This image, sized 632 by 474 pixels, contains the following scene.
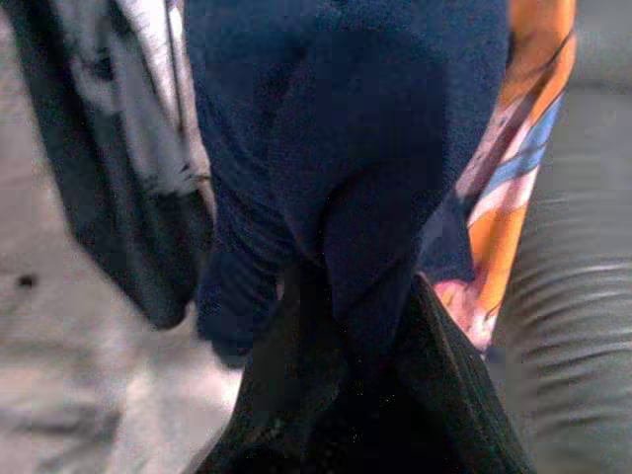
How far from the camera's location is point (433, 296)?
6.6 centimetres

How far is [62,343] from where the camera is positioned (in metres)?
0.812

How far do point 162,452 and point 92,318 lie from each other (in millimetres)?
319

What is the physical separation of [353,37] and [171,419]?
0.808 meters

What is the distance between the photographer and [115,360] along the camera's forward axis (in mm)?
791

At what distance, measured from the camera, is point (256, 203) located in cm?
8.6

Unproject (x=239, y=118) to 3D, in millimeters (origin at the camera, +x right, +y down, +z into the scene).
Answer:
(-13, -19, 68)

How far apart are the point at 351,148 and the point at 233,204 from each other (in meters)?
0.044

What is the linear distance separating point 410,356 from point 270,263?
5.1 centimetres

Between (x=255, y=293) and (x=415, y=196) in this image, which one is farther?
(x=255, y=293)

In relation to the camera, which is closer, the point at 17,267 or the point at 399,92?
the point at 399,92

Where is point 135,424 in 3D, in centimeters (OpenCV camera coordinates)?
(-32.9, 34.7, 72.3)

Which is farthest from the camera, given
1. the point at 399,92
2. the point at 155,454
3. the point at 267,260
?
the point at 155,454

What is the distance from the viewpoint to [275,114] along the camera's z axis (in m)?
0.063

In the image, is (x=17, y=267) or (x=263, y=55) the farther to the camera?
(x=17, y=267)

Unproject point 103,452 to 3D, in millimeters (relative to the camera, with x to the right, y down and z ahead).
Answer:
(-375, 386, 700)

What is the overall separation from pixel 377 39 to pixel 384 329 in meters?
0.043

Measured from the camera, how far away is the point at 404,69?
0.180ft

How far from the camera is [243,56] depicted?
0.062 metres

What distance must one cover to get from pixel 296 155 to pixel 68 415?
894mm

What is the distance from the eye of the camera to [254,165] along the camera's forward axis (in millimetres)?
74

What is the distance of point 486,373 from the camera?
6.5 cm

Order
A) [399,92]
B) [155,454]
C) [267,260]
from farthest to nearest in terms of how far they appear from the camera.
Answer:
[155,454] > [267,260] > [399,92]
